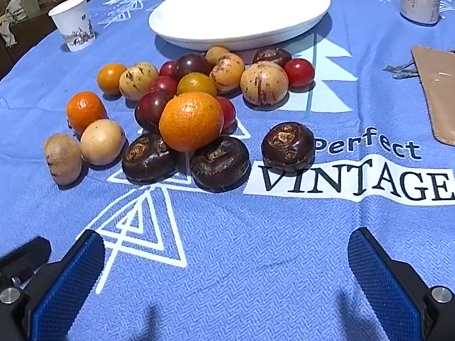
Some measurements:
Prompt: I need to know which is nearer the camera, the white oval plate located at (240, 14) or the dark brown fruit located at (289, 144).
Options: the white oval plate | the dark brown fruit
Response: the dark brown fruit

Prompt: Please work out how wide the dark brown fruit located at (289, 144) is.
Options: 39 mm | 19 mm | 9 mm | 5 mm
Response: 39 mm

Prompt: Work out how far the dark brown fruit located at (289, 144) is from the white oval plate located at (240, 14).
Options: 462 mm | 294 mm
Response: 294 mm

